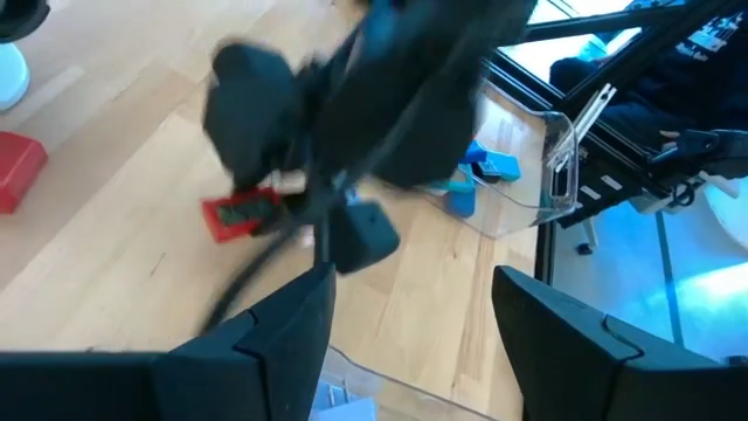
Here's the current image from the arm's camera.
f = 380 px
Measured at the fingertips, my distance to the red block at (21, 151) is 0.339 metres.
